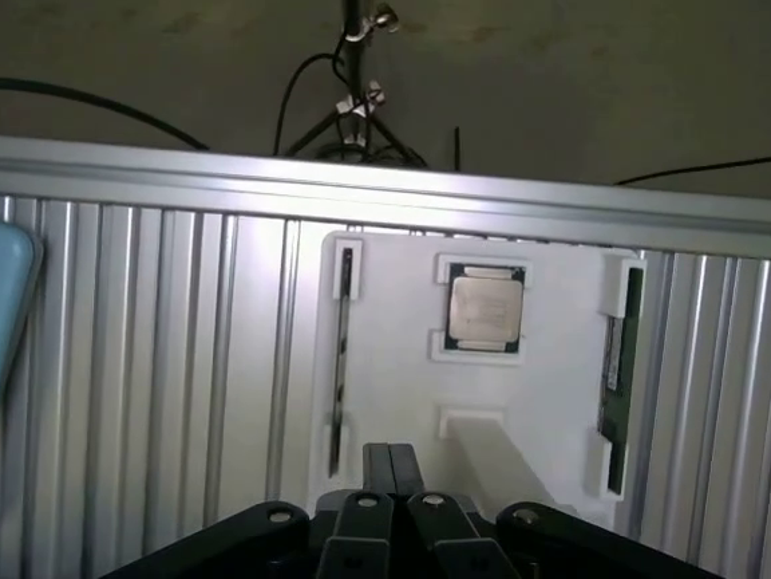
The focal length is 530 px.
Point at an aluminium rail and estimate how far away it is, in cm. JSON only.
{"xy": [192, 176], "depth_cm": 33.4}
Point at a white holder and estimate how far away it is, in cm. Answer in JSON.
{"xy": [540, 379], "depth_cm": 32.9}
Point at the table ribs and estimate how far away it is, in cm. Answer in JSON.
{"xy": [163, 338], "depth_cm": 33.7}
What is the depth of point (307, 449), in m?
0.34
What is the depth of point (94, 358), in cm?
33.9
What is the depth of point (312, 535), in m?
0.10
